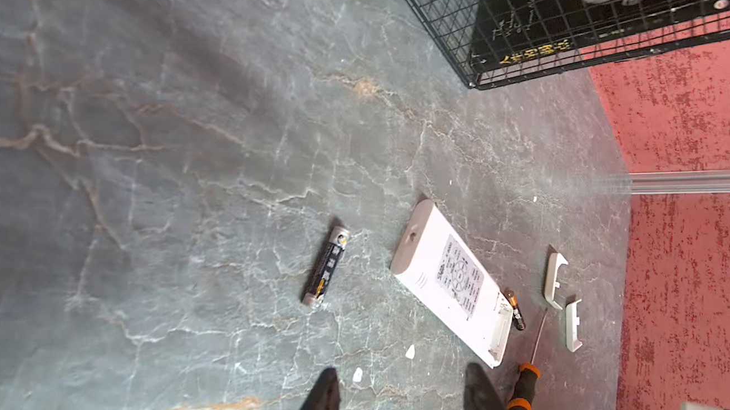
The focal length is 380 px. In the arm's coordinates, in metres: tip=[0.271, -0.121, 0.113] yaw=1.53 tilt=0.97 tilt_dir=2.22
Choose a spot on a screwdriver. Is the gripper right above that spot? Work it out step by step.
Screwdriver: pixel (526, 388)
Where the gripper would land: (214, 313)
Error right in the picture ≈ 0.285 m
Error up in the picture ≈ -0.118 m
Picture right, in the arm's axes = (cos(yaw), sin(yaw)) = (cos(1.53), sin(1.53)) = (0.041, 0.999)
Picture up, in the arm's axes = (-sin(yaw), cos(yaw)) = (-0.999, 0.041)
Move = error right × picture right + error up × picture up = 0.285 × (0.041, 0.999) + (-0.118) × (-0.999, 0.041) = (0.130, 0.280) m
Target = tip + move = (0.271, -0.121) + (0.130, 0.280) = (0.401, 0.159) m
Length of the move = √(0.130² + 0.280²) = 0.309 m
Lined up (within 0.02 m)? 0.309 ≥ 0.02, so no
